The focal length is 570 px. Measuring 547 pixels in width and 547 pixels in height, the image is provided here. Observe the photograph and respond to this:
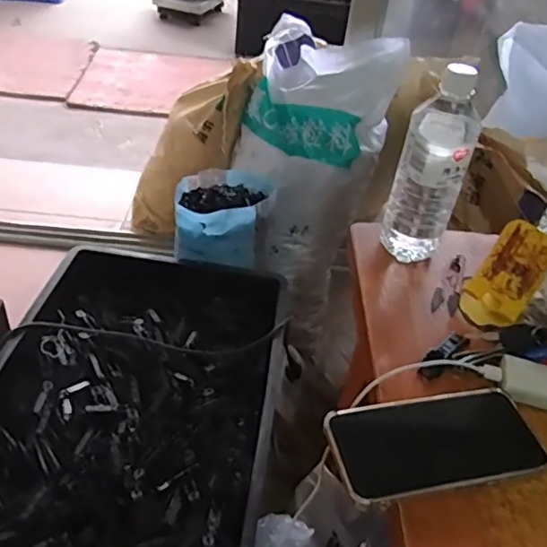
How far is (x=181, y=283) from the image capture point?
41.95 inches

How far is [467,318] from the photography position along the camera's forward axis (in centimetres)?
58.7

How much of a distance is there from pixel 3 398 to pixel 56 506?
204 millimetres

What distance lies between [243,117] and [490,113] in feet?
2.656

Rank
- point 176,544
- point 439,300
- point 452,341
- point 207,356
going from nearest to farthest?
1. point 452,341
2. point 439,300
3. point 176,544
4. point 207,356

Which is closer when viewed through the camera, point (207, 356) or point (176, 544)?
point (176, 544)

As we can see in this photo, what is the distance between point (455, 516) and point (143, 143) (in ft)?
6.679

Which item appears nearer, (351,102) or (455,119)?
(455,119)

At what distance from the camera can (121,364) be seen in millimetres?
910

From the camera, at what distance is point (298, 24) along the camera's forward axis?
129.9 centimetres

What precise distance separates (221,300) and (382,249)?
17.69 inches

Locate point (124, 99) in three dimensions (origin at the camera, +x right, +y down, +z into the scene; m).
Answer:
(-0.653, -0.759, 2.475)

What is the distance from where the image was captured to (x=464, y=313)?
59.2cm

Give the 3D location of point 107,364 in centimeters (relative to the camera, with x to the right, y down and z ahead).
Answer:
(-26.6, 14.6, 90.6)

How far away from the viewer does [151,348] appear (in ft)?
3.157

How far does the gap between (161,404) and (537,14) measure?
61.23 inches

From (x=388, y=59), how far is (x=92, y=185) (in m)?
1.125

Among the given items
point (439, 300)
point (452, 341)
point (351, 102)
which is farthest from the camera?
point (351, 102)

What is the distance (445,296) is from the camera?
0.612 meters

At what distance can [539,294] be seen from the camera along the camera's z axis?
1.889 feet

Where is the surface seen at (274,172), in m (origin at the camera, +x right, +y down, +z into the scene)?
(0.003, -0.213, 1.193)

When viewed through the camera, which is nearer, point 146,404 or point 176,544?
point 176,544

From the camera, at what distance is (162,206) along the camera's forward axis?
151.5 cm
